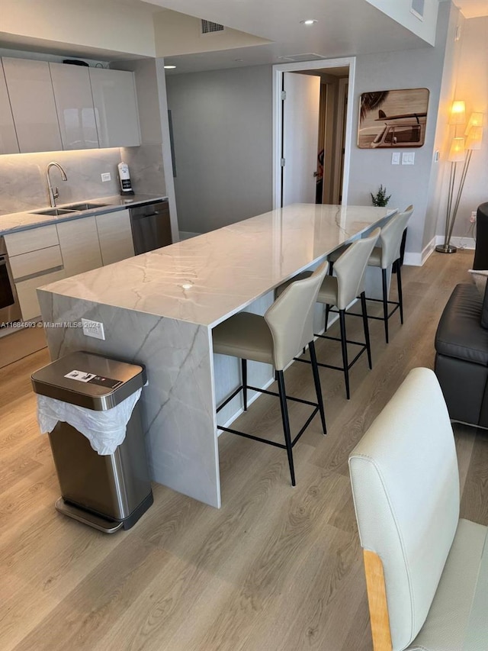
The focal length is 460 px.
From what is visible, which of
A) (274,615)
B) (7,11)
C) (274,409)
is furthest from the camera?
(7,11)

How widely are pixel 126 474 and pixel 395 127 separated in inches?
188

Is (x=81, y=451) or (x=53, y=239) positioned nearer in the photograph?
(x=81, y=451)

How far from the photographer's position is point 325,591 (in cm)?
168

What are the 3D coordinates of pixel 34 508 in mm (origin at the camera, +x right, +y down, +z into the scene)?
(-951, 831, 2084)

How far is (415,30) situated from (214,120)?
2929 mm

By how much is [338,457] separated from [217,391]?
28.2 inches

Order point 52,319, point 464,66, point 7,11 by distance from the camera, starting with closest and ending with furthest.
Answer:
point 52,319 < point 7,11 < point 464,66

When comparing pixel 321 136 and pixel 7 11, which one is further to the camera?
pixel 321 136

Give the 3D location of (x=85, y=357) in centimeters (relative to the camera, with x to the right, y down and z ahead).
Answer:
(-68, 14, 196)

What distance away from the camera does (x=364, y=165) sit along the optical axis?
5426 millimetres

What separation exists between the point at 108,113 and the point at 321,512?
4.29 m

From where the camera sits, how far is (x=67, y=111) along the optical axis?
4.17 metres

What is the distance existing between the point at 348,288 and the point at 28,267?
258 cm

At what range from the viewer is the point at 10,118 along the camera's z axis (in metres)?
3.70

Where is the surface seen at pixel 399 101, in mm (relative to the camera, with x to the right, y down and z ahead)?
(1688, -2418, 4965)

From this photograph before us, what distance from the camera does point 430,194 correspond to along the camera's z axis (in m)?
5.34

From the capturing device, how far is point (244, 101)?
586cm

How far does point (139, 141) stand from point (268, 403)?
11.8ft

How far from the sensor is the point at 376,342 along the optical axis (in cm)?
360

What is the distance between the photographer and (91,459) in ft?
6.09

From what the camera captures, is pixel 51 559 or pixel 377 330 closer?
pixel 51 559

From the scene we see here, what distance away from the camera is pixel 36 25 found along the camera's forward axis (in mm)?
3535
